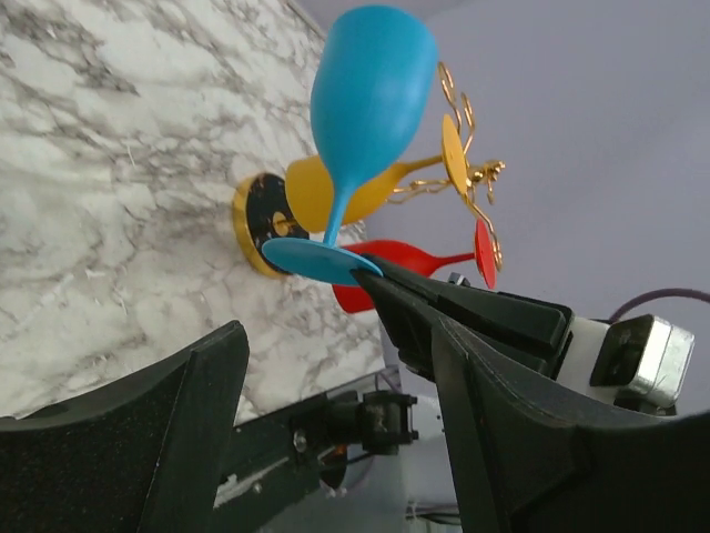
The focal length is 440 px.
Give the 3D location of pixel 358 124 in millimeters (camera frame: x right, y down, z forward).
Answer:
(0, -89, 264)

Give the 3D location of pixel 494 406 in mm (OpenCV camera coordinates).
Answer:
(26, 26, 83)

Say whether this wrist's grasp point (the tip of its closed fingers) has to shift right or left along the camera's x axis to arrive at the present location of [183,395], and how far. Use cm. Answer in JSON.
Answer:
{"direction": "left", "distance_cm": 3.1}

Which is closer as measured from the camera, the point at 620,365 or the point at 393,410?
the point at 620,365

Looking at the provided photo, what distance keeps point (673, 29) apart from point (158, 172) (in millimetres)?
878

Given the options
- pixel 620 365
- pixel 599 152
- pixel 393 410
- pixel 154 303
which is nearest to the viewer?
pixel 620 365

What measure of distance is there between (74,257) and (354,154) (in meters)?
0.276

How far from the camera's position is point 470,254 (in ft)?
1.494

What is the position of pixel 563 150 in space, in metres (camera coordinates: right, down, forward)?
(0.389, -0.233, 0.825)

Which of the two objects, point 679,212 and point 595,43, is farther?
point 595,43

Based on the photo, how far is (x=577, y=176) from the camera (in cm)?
81.2

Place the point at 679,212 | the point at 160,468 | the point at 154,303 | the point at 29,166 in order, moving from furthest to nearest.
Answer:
1. the point at 679,212
2. the point at 154,303
3. the point at 29,166
4. the point at 160,468

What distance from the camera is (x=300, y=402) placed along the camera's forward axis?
0.632m

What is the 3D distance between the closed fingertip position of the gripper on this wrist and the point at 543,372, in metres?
0.144

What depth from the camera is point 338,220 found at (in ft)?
0.892

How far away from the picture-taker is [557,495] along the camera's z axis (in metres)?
0.061

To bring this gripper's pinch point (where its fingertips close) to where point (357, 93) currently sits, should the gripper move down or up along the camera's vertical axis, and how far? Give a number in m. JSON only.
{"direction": "up", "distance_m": 0.126}

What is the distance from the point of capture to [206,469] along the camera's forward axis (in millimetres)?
108

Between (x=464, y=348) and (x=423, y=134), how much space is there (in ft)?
2.969

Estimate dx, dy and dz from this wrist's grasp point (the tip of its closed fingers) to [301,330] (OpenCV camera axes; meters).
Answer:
(-0.082, 0.071, 0.521)

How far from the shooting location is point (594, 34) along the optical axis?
31.89 inches

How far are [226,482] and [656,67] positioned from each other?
94.5 centimetres

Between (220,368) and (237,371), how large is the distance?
0.020 metres

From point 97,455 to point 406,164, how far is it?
0.391 meters

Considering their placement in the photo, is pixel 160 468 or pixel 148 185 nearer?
pixel 160 468

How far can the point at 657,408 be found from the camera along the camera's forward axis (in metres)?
0.208

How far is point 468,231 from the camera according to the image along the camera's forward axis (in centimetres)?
89.3
